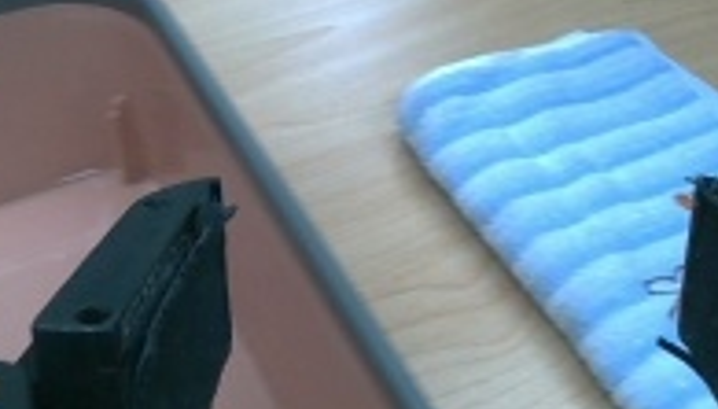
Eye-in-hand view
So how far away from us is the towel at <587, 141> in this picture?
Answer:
32.2 cm
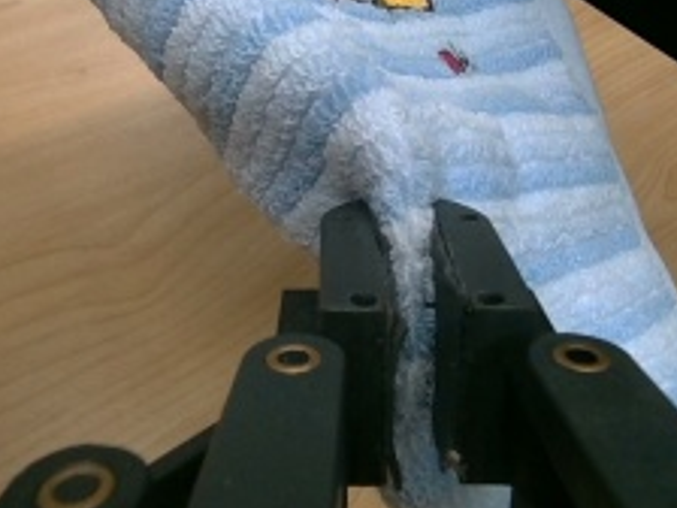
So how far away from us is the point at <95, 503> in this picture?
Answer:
5.5 cm
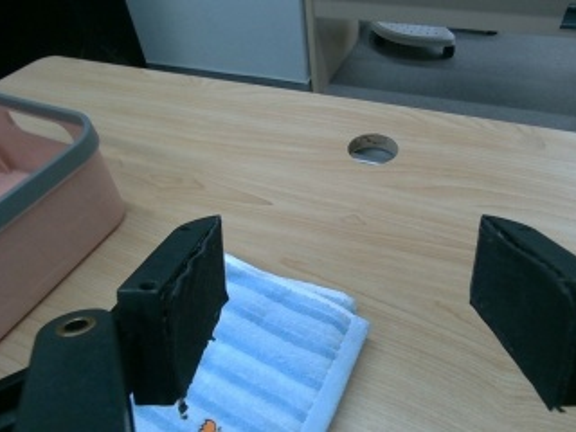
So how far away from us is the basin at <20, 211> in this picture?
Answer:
25.9 cm
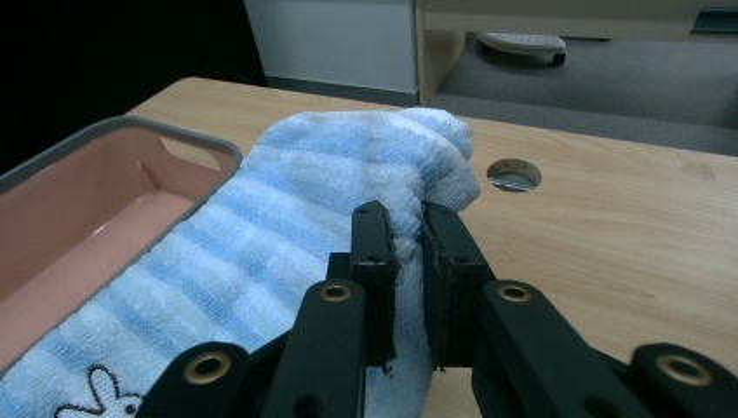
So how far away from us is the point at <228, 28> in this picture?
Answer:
128.3 cm
